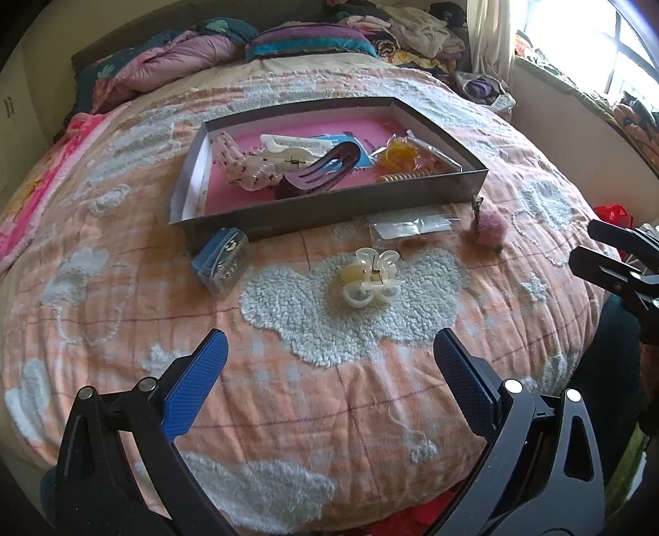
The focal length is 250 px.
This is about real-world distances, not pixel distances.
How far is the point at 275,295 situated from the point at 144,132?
51.2 centimetres

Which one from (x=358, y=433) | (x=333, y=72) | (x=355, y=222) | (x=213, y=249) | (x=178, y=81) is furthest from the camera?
(x=178, y=81)

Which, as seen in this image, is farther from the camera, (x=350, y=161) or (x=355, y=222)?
(x=350, y=161)

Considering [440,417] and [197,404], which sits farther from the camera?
[440,417]

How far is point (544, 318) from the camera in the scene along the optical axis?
0.17 m

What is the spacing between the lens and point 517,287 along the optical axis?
0.18 metres

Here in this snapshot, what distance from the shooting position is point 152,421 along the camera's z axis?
0.05m

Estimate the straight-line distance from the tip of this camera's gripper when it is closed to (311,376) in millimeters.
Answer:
41

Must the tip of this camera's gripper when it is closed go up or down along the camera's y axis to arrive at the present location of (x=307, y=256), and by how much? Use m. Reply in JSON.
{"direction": "up", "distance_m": 0.040}

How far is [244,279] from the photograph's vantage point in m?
0.18

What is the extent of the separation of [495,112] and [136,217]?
1.62m

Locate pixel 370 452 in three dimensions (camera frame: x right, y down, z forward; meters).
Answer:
(0.026, 0.118, 0.125)

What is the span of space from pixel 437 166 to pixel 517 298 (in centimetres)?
14.9

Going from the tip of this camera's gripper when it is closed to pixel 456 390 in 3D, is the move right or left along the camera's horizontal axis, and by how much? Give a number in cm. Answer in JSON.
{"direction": "right", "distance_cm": 5.0}

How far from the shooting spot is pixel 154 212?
0.750 ft

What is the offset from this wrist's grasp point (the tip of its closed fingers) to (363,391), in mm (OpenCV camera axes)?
(22, 45, 13)

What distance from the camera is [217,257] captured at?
0.16 metres

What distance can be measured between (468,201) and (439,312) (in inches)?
5.53

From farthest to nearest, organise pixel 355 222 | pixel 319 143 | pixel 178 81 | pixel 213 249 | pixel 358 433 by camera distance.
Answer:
1. pixel 178 81
2. pixel 319 143
3. pixel 355 222
4. pixel 213 249
5. pixel 358 433

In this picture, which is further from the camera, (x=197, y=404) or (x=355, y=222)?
(x=355, y=222)

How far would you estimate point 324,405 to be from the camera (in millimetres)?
138

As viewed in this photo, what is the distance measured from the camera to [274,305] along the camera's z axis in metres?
0.17

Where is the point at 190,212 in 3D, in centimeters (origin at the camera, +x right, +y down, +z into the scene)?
(-13.1, -4.8, 21.2)

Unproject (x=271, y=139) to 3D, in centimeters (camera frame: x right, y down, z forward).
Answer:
(-5.8, -12.5, 23.1)

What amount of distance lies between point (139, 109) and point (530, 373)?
1.14 meters

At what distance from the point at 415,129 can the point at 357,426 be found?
35.8cm

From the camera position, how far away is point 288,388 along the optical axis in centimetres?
14.3
